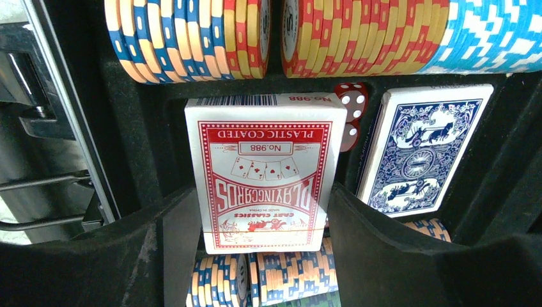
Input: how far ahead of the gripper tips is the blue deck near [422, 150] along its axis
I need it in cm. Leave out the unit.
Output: 2.1
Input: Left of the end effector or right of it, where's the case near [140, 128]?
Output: left
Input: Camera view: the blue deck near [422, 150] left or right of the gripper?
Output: right
